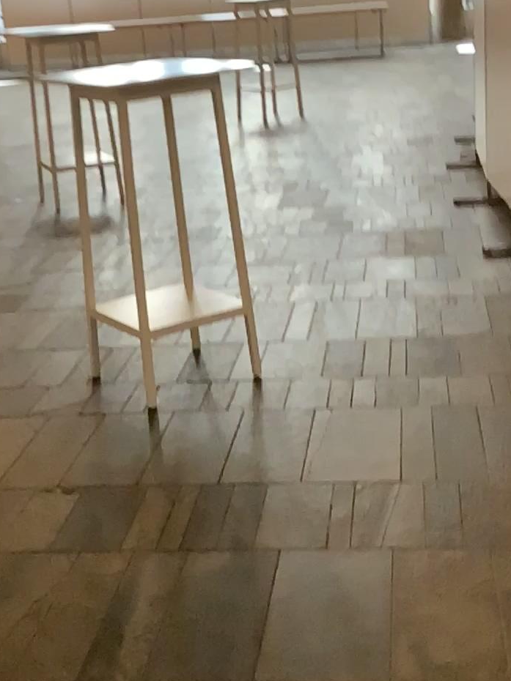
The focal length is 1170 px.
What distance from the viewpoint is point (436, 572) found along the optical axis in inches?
116

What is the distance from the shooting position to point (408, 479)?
3.43 m

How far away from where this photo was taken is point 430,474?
345 cm

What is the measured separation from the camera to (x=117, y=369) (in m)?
4.54

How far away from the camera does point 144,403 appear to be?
13.7 feet

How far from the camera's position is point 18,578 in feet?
10.1

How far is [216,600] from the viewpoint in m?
2.90

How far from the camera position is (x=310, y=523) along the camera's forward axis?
3235mm
